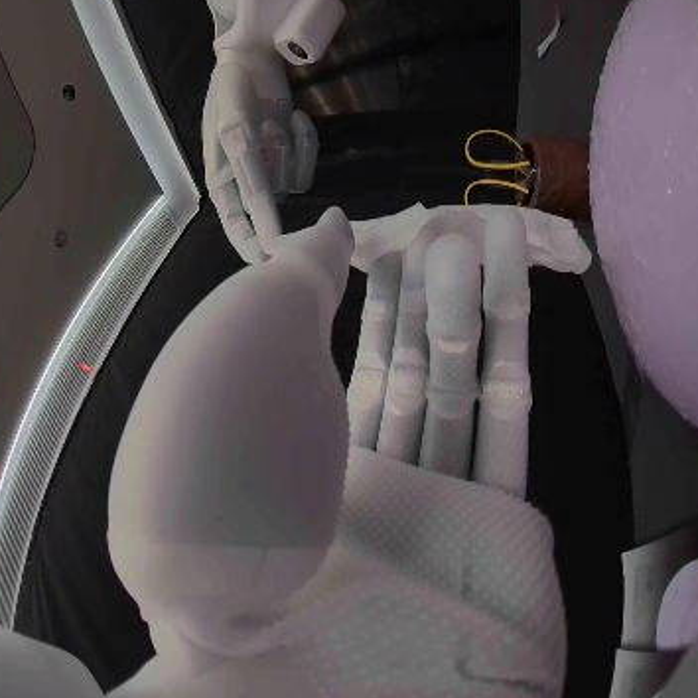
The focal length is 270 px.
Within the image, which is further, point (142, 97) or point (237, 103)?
point (142, 97)

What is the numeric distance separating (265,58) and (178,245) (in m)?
1.460

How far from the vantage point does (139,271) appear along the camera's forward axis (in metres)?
1.098

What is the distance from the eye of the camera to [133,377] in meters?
0.852

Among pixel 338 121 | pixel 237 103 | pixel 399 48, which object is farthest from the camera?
pixel 338 121

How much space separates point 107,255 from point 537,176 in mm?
1569

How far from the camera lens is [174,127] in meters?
1.115

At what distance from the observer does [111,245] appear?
940mm

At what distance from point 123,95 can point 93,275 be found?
2.538 feet

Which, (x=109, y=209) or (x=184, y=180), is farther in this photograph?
(x=184, y=180)

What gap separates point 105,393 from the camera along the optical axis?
2.788 ft

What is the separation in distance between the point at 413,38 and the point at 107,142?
4.718 ft

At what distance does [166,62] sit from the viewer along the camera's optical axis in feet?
2.732

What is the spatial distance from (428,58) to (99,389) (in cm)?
179.1

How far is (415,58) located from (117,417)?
1.612m

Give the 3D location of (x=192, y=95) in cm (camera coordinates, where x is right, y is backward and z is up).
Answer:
(-80.2, -97.8, 106.0)

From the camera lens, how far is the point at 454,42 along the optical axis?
676mm

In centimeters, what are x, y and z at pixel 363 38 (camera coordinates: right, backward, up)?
(8.5, -74.5, 94.6)

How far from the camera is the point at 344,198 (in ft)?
3.257

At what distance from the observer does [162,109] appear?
1.013 metres

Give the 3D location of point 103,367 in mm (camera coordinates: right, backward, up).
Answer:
(-1160, -932, -98)

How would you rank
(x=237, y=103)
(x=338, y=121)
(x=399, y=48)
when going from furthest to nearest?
(x=338, y=121)
(x=399, y=48)
(x=237, y=103)

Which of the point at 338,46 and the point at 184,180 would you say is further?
the point at 184,180
